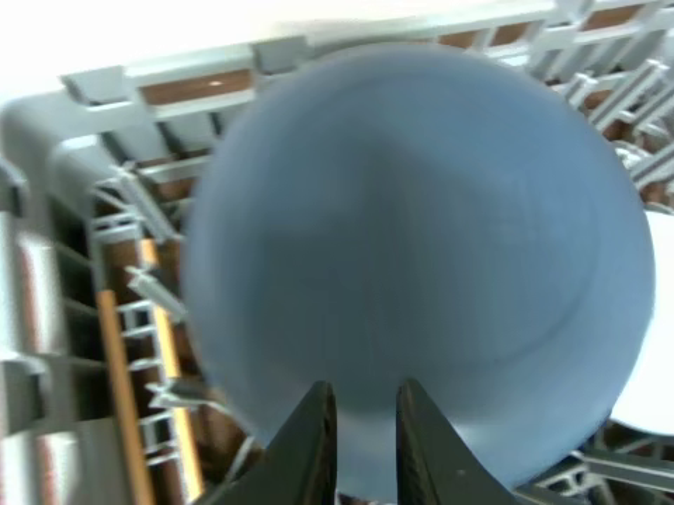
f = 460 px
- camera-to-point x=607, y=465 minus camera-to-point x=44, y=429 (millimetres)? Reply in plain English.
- 58 mm behind.
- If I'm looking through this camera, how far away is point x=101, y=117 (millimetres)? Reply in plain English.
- It's 251 mm away.
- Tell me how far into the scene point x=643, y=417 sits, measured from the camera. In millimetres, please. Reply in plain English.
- That's 187 mm.
